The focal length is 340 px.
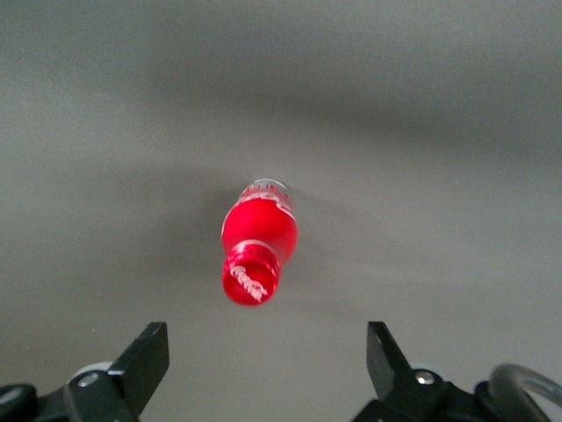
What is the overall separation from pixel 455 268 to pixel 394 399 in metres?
0.305

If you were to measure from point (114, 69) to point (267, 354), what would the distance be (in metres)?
0.320

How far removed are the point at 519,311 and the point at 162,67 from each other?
0.440 meters

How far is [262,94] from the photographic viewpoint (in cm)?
31.0

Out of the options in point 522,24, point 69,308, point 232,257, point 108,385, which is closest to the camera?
point 108,385

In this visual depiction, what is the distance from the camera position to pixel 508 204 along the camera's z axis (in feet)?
1.110

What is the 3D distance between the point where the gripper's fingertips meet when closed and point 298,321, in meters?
0.216

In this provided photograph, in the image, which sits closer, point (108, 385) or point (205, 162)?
point (108, 385)

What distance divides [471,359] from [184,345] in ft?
1.044

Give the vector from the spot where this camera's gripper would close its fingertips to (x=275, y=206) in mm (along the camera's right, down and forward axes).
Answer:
(3, -57, 66)

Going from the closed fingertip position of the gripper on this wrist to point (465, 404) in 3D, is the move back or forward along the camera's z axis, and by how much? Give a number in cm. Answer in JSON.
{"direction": "back", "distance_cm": 6.5}

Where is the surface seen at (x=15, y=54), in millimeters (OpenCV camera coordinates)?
(-239, -139, 298)

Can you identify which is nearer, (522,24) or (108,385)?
(108,385)

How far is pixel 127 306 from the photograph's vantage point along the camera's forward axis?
1.153 feet

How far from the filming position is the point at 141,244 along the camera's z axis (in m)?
0.338

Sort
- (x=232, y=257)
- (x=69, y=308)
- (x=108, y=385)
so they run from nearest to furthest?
(x=108, y=385), (x=232, y=257), (x=69, y=308)

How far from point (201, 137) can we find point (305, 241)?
0.142 meters

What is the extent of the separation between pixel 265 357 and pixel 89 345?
19.0 centimetres

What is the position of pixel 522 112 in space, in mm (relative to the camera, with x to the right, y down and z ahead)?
(227, -94, 319)

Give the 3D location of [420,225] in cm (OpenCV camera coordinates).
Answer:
(13.6, 1.4, 34.0)

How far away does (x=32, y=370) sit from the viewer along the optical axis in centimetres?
36.5

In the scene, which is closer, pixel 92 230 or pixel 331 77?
pixel 331 77

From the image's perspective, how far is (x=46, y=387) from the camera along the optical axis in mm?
369

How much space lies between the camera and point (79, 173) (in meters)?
0.321

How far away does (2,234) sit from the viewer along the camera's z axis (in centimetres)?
33.2

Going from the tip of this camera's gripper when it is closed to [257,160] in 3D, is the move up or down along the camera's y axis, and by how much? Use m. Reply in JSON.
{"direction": "up", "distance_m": 0.102}

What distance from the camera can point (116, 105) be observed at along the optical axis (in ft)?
1.013
